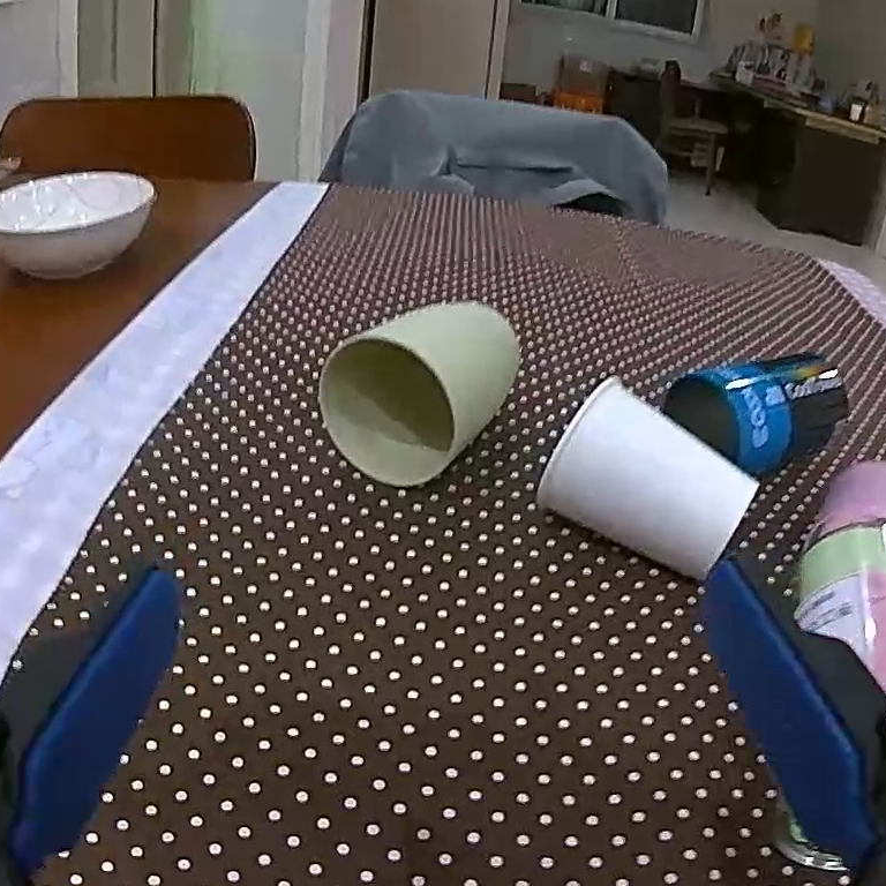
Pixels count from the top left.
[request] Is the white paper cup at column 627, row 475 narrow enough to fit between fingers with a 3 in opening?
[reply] yes
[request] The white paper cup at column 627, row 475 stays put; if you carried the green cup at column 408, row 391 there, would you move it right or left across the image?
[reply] right
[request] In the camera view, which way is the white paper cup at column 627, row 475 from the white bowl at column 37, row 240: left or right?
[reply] right
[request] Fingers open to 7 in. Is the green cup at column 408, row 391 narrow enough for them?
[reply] yes
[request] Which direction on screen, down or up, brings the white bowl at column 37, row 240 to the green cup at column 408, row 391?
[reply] down
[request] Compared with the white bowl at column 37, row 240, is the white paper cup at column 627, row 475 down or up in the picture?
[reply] down
